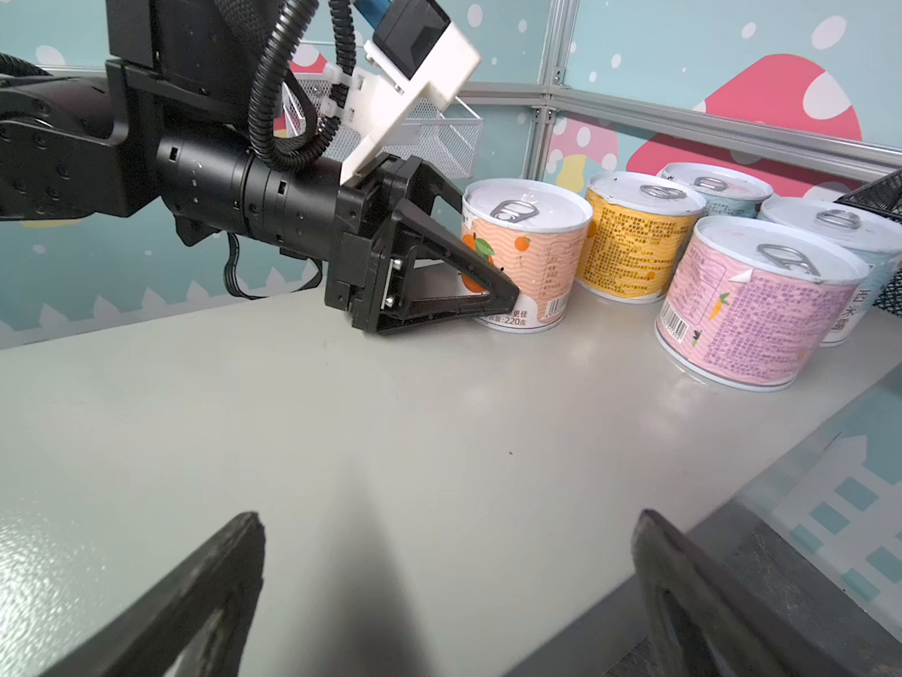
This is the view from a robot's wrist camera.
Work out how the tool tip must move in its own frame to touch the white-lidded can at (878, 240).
right by 24.5cm / up by 2.9cm / forward by 14.6cm
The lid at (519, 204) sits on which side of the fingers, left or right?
right
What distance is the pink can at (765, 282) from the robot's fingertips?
approximately 18.3cm
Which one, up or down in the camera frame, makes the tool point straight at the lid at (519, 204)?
up
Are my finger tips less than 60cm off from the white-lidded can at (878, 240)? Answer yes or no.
yes
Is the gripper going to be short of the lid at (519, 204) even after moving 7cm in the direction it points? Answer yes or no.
yes
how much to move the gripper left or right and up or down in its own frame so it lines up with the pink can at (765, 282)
right by 15.0cm / up by 2.2cm
